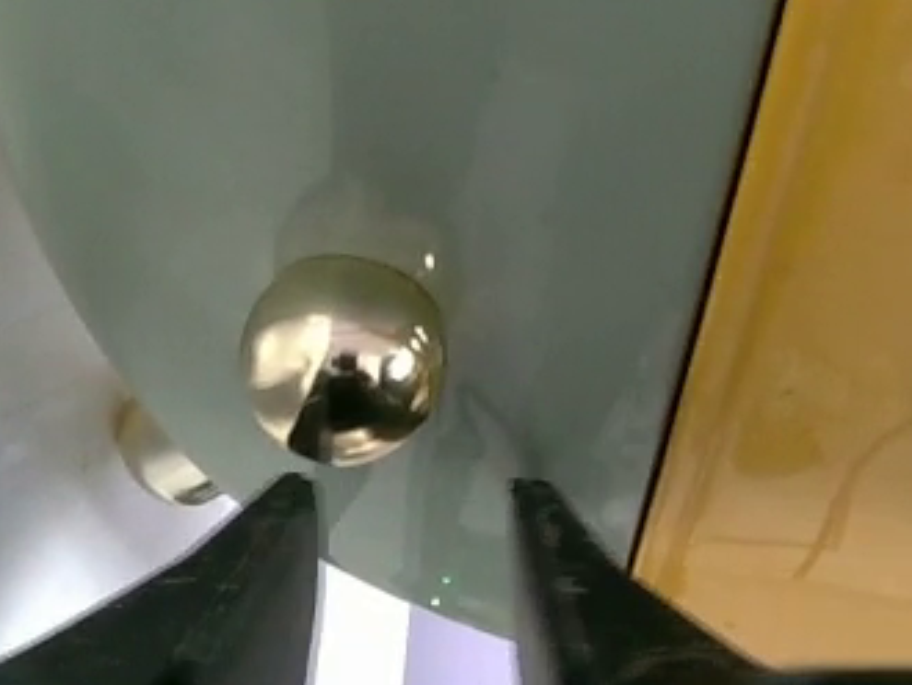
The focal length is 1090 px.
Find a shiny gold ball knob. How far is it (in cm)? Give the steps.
Pixel: (341, 346)
Endpoints: (342, 258), (342, 465)
Size in pixels = 465 - 258 = 207 px
True size ≈ 2.3 cm
Depth = focal length × true size / size in pixels = 1090 × 2.3 / 207 = 12.1 cm
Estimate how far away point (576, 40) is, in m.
0.097
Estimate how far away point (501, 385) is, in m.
0.130
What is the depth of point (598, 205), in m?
0.109
